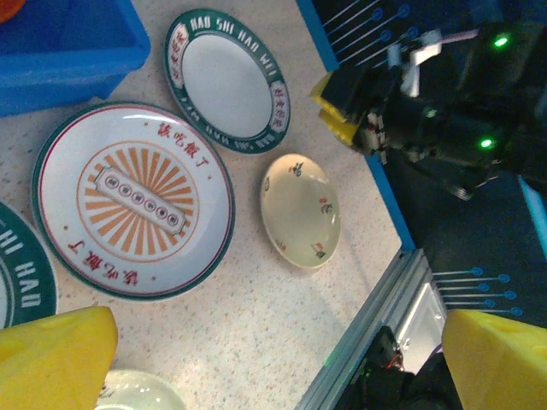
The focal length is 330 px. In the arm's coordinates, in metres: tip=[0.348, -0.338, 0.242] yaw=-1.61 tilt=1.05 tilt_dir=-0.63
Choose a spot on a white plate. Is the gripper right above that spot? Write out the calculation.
White plate: pixel (299, 201)
Where the gripper would land: (72, 318)
Error right in the image ~ 0.249 m
Error up in the image ~ 0.156 m
Image right, in the arm's axes = (cos(yaw), sin(yaw)) = (cos(-1.61), sin(-1.61)) = (-0.039, -0.999)
Image up, in the arm's axes = (-sin(yaw), cos(yaw)) = (0.999, -0.039)
Move = error right * image right + error up * image up = 0.249 * (-0.039, -0.999) + 0.156 * (0.999, -0.039) = (0.146, -0.255) m
New position = tip + move = (0.348, -0.338) + (0.146, -0.255) = (0.494, -0.593) m
Length of the move = sqrt(0.146**2 + (-0.255)**2) = 0.294 m
Lined up (within 0.02 m)? 0.294 >= 0.02, so no
